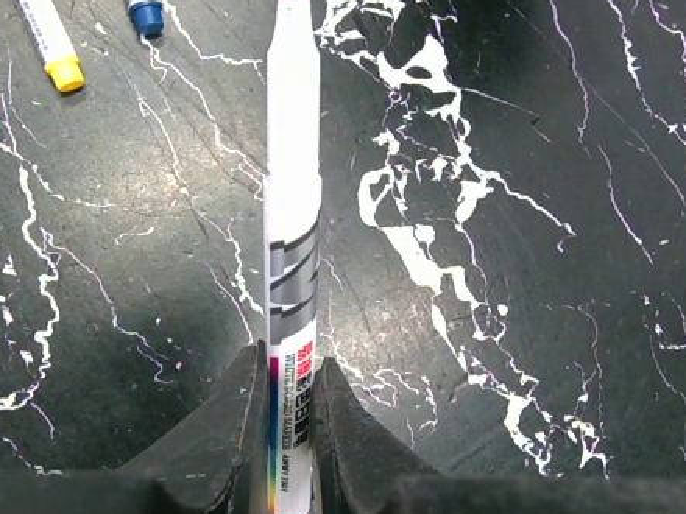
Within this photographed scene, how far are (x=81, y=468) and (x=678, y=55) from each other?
28.2 centimetres

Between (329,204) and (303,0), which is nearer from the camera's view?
(303,0)

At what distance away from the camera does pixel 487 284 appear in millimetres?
237

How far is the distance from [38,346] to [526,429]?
0.182 m

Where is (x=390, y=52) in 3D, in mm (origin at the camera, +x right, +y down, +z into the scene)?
(17, -74, 228)

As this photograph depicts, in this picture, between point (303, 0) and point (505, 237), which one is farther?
point (505, 237)

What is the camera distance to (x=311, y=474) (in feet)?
0.442

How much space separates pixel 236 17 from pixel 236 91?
0.083 feet

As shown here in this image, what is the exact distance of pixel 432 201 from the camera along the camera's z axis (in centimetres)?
23.2

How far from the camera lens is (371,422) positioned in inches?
3.91

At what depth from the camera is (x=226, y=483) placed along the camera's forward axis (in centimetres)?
7.2

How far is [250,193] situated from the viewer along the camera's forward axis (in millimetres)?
211

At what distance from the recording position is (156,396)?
20.0 centimetres

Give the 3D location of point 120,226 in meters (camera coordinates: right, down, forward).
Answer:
(-0.073, -0.010, 0.198)

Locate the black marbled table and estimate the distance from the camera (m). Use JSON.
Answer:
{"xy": [591, 223], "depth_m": 0.252}

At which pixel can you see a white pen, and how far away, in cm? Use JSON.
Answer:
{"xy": [292, 176], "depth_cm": 9.9}

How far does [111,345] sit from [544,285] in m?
0.164

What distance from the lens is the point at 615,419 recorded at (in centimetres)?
25.3

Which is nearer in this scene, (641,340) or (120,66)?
(120,66)
